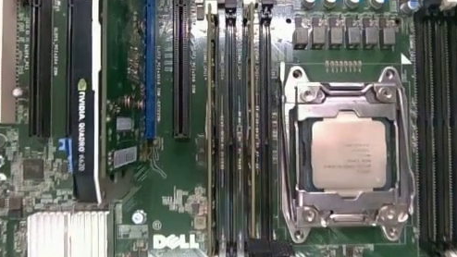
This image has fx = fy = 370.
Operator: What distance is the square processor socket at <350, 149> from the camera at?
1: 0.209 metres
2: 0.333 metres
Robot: 1
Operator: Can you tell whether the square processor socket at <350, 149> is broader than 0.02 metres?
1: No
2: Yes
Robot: 2
